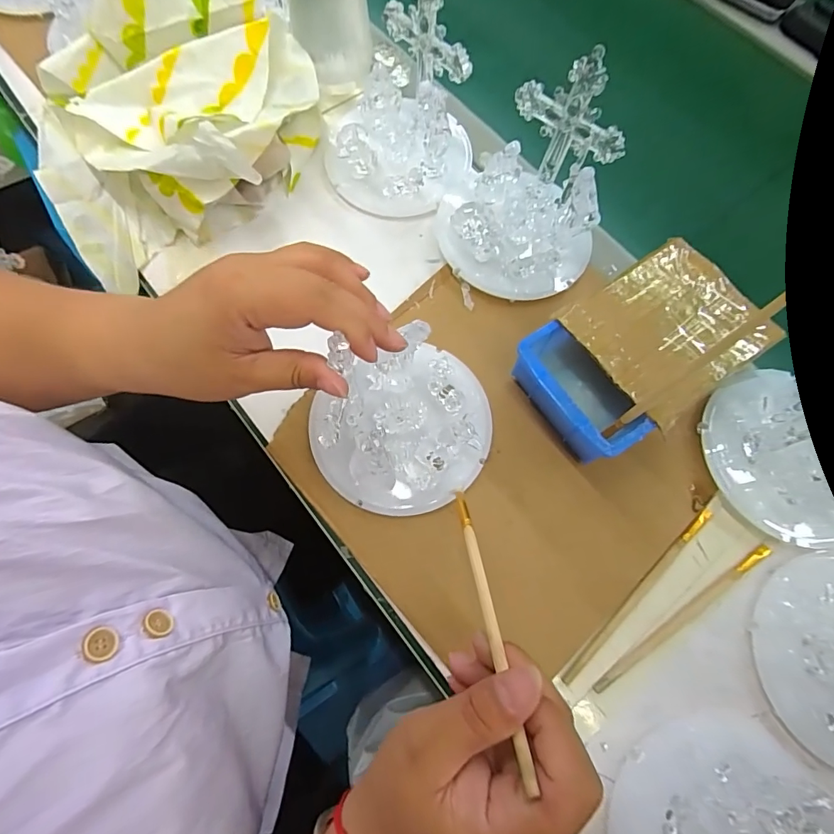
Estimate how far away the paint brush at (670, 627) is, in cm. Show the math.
Edge pixels: (592, 690), (769, 547)
Physical size across the line of sight ≈ 15.1 cm
Size in pixels = √((769 − 592)² + (690 − 547)²) = 228 px
Focal length ≈ 460 px
Distance from the camera = focal length × physical size / size in pixels = 460 × 15.1 / 228 = 30.5 cm
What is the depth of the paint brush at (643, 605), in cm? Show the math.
Edge pixels: (722, 509), (561, 693)
Physical size across the line of sight ≈ 16.4 cm
Size in pixels = √((722 − 561)² + (693 − 509)²) = 244 px
Distance from the camera = focal length × physical size / size in pixels = 460 × 16.4 / 244 = 30.9 cm
